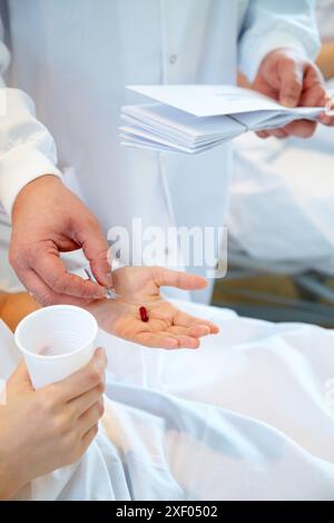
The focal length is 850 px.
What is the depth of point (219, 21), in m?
1.072
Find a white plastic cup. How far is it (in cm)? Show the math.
Position in the image: (56, 342)
Opposite edges: (28, 368), (89, 313)
Span in the image = sqrt((89 - 28)^2 + (368 - 313)^2) = 82 px
Physical span ≈ 7.2 cm
Distance = focal length * physical span / span in the image = 850 * 7.2 / 82 = 74.6 cm
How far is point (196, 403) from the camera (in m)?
0.907
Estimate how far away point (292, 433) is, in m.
0.886
